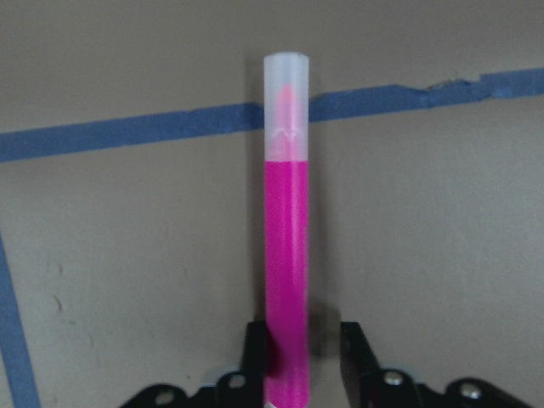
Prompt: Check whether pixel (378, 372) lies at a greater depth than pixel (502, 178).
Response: no

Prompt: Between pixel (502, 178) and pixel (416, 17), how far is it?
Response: about 0.069 m

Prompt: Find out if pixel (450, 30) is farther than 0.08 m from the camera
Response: yes

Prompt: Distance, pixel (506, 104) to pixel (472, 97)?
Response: about 0.014 m

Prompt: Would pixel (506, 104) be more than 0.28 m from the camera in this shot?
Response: no

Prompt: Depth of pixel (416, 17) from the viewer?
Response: about 0.142 m

